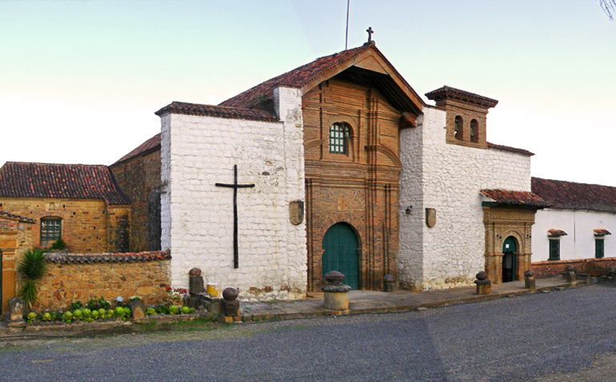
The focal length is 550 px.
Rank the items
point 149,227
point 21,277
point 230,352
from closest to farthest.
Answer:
1. point 230,352
2. point 21,277
3. point 149,227

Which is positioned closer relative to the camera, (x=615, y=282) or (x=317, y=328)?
(x=317, y=328)

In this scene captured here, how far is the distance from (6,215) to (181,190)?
11.9 ft

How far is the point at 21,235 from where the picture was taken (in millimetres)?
10758

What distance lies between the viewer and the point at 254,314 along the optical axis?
11734 mm

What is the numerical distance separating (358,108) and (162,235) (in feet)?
23.0

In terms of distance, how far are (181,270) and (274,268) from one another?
8.03 feet

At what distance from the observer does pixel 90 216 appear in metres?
22.0

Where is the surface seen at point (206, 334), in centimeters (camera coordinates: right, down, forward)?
(-188, 267, 1023)

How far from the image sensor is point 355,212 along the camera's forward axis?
1644cm

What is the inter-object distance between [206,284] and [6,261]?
4247 millimetres

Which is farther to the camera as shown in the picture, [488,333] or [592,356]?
[488,333]

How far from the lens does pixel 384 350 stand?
9148 millimetres

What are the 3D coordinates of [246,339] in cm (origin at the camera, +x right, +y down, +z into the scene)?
(-109, 265, 981)

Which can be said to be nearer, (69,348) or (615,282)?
(69,348)

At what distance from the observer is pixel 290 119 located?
14211 mm

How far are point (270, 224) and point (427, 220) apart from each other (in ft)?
18.0

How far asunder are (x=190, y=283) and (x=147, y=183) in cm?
650

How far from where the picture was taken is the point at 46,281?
1085cm

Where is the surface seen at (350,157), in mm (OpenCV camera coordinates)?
(1251, -1012, 16391)

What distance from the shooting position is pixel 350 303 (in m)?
13.8

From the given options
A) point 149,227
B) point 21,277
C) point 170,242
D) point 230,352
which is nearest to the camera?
point 230,352

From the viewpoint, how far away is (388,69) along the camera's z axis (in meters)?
16.1
